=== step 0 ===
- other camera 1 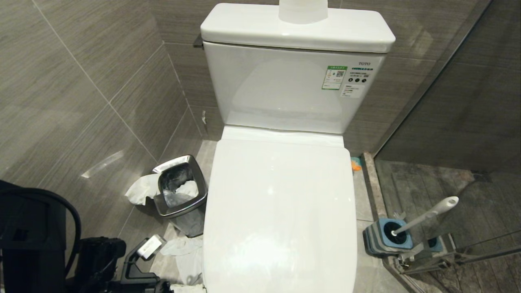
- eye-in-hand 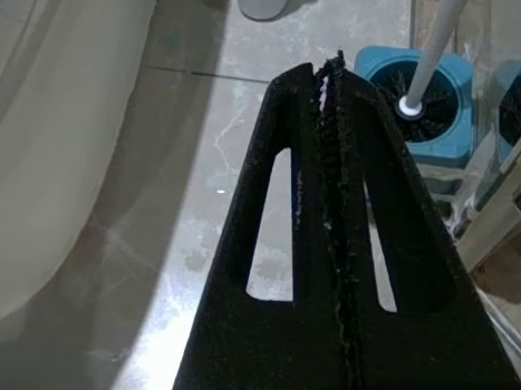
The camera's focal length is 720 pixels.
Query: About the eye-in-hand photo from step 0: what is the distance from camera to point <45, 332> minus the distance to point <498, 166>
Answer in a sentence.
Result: The gap is 7.6 inches.
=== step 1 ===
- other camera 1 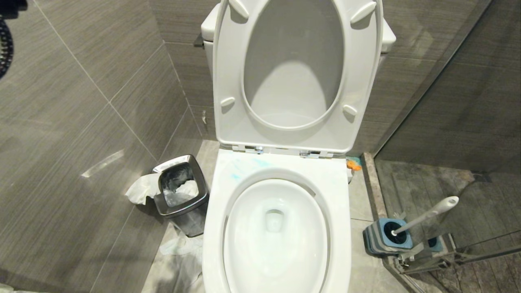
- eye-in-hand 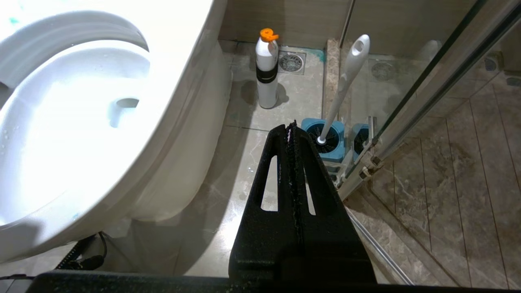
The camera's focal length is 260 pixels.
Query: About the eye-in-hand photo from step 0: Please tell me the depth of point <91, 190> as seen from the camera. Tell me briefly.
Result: Maybe 28.7 inches.
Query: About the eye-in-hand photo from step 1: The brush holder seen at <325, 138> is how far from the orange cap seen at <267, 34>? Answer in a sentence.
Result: It comes to 10.6 inches.
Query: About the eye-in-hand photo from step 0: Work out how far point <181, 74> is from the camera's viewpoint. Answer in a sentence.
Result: It's roughly 30.6 inches from the lens.
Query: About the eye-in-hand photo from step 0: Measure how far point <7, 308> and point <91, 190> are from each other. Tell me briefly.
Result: Roughly 5.4 inches in a straight line.
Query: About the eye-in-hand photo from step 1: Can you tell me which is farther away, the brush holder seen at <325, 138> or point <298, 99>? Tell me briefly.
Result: Farther: point <298, 99>
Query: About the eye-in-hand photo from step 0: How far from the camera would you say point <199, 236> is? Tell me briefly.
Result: 28.4 inches, roughly.
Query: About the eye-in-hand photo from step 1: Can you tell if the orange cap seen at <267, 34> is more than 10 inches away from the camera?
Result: yes
